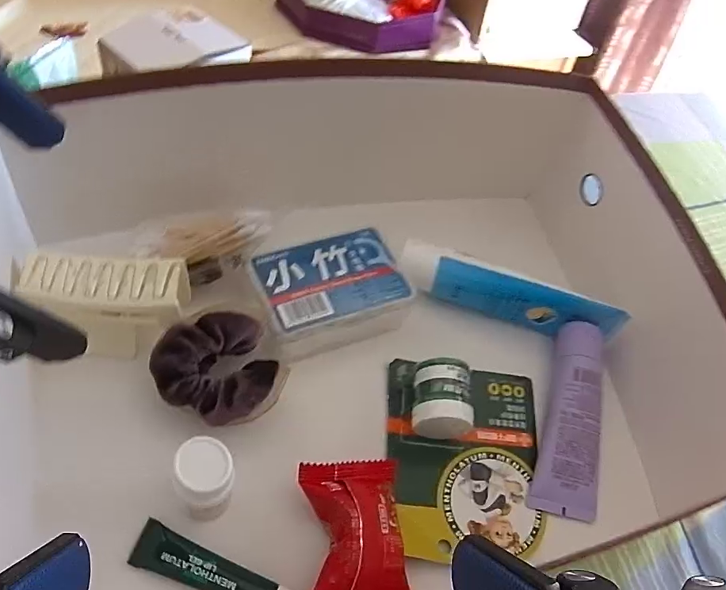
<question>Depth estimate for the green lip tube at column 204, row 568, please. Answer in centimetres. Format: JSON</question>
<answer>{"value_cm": 23.2}</answer>
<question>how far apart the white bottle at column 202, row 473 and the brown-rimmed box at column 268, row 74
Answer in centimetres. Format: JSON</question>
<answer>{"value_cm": 19.1}</answer>
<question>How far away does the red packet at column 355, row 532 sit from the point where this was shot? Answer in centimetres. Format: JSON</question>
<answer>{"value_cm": 23.8}</answer>
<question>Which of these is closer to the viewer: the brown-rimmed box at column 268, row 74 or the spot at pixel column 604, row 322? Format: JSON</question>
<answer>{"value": "brown-rimmed box at column 268, row 74"}</answer>
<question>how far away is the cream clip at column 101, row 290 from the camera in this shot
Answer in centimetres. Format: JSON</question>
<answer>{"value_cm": 26.6}</answer>
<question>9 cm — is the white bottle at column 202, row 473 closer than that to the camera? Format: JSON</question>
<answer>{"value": false}</answer>
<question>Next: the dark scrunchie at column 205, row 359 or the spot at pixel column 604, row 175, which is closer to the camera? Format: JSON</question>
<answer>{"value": "dark scrunchie at column 205, row 359"}</answer>
